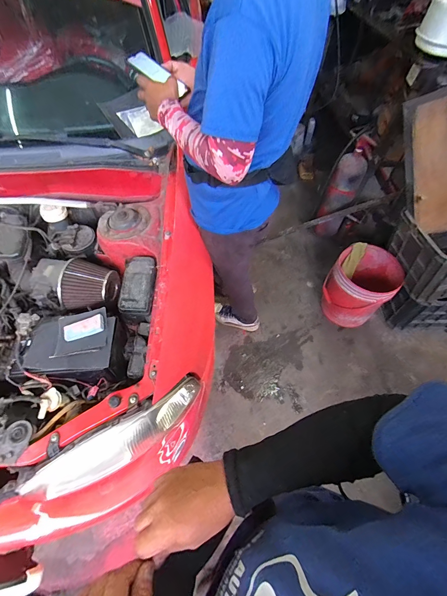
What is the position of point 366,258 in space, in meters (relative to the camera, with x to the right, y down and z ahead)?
(0.764, -0.212, 1.535)

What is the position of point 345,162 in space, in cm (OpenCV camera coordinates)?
(67.9, -75.3, 159.5)

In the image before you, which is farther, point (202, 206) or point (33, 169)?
point (33, 169)

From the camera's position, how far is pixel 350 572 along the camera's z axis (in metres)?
0.19

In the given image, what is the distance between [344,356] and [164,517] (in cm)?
142.4

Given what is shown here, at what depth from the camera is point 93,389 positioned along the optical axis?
81.6 cm

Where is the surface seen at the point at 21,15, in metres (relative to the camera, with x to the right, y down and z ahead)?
(-1.145, -1.600, 1.628)

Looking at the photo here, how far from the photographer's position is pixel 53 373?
0.76 meters

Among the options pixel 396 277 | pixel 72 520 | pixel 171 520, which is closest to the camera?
pixel 171 520

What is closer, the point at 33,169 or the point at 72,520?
the point at 72,520

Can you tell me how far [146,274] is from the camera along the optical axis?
2.844 feet

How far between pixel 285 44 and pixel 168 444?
94.4 centimetres

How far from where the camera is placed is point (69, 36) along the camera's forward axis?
171.6 centimetres

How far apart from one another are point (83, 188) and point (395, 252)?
142.5 centimetres

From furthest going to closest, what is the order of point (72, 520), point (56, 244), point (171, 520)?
point (56, 244), point (72, 520), point (171, 520)

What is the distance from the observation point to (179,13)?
163.2 cm

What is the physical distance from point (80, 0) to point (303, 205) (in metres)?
1.75

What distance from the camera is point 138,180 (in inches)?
40.67

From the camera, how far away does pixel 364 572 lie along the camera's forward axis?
18.3cm

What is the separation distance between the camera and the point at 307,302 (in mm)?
1740

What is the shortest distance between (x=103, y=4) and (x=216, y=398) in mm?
2228

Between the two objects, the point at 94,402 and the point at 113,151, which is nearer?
the point at 94,402

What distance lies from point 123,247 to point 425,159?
3.951 ft
